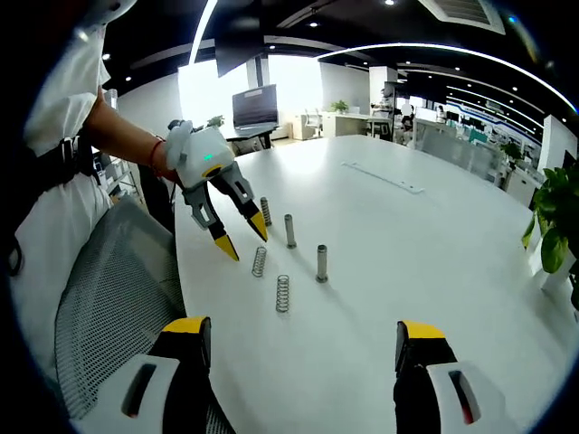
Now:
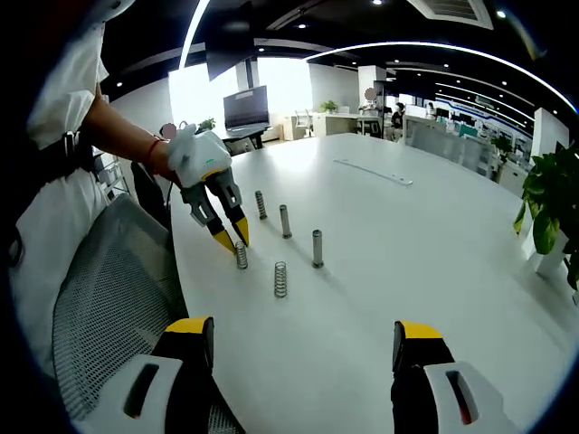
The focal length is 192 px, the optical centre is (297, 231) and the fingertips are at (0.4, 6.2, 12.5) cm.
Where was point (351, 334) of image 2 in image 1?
[351, 351]
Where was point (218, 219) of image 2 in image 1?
[220, 222]
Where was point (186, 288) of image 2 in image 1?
[186, 290]
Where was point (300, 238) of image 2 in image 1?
[305, 250]
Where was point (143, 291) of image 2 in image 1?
[145, 295]
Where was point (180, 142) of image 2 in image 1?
[176, 140]
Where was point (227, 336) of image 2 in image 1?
[227, 345]
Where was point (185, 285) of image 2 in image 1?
[184, 287]
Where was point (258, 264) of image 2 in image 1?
[260, 274]
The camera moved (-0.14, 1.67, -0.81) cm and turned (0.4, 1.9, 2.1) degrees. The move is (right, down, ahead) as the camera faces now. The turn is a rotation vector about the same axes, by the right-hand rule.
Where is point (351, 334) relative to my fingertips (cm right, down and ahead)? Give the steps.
Same point in image 1: (351, 351)
Lens distortion: too large to triangulate
Depth ≈ 18.3 cm
Right of the camera ≈ 5.9 cm
Down from the camera ≈ 11.4 cm
From the fingertips = (right, down, depth) − fingertips = (5.9, 11.4, 18.3) − (0.4, 6.2, 12.5) = (5.5, 5.2, 5.8) cm
If I closed now, would that point be between the fingertips? no
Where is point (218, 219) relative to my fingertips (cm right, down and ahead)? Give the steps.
Same point in image 1: (220, 222)
Lens distortion: too large to triangulate
Depth ≈ 27.3 cm
Right of the camera ≈ -12.0 cm
Down from the camera ≈ -1.8 cm
From the fingertips = (right, down, depth) − fingertips = (-12.0, -1.8, 27.3) − (0.4, 6.2, 12.5) = (-12.4, -8.0, 14.8) cm
If I closed now, would that point be between the fingertips? no
